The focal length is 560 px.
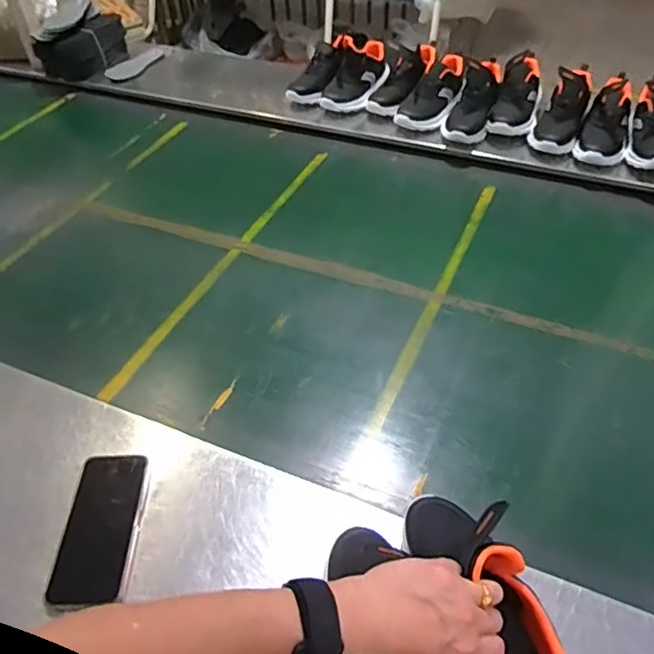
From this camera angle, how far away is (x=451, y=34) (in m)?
2.22

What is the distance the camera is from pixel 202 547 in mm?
586

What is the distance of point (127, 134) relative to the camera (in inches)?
47.07

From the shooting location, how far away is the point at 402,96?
3.732ft

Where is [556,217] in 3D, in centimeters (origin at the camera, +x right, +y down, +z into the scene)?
(45.6, -21.9, 112.1)

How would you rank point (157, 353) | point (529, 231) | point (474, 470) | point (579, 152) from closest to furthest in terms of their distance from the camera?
1. point (474, 470)
2. point (157, 353)
3. point (579, 152)
4. point (529, 231)

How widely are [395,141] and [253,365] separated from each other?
62.6 cm

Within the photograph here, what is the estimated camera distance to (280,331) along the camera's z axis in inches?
32.21

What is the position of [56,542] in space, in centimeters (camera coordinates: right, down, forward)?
(-27.8, 22.2, 58.0)

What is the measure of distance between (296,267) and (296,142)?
1.266 feet

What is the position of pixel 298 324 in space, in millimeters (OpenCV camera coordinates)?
(-42, -3, 827)

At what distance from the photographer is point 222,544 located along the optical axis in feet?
1.93

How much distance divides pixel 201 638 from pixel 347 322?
0.54 metres

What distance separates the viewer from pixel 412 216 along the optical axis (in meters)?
1.11

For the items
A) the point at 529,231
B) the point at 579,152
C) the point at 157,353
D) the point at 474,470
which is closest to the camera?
the point at 474,470

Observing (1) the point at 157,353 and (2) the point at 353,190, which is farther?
(2) the point at 353,190

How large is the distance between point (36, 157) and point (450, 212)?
85.4 cm

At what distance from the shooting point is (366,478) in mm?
663

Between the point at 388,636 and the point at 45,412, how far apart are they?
0.50m

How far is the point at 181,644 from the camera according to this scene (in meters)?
0.34

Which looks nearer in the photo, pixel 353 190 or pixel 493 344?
pixel 493 344

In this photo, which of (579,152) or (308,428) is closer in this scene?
(308,428)

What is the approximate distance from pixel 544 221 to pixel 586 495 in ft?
2.14
